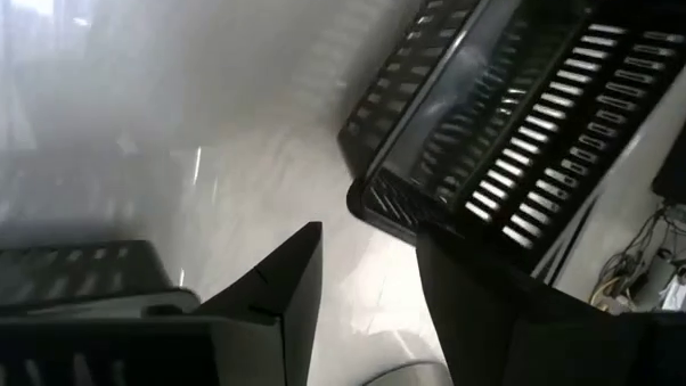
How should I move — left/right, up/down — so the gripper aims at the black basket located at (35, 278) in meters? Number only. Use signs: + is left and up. (0.096, -0.005)
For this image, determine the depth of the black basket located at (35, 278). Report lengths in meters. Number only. 0.102
